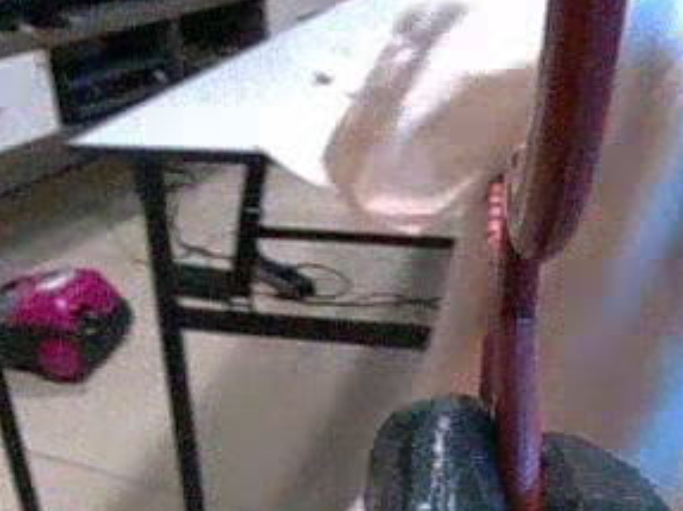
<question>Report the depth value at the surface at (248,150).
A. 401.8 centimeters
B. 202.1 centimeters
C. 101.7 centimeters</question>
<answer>C.</answer>
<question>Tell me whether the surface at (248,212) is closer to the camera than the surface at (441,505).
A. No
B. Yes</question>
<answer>A.</answer>
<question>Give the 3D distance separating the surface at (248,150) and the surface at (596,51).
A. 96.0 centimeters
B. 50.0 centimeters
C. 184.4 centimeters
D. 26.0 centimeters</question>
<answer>A.</answer>
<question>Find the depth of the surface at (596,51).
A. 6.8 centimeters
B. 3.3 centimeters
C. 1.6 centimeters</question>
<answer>A.</answer>
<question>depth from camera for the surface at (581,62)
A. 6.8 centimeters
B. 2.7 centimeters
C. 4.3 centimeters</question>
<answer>A.</answer>
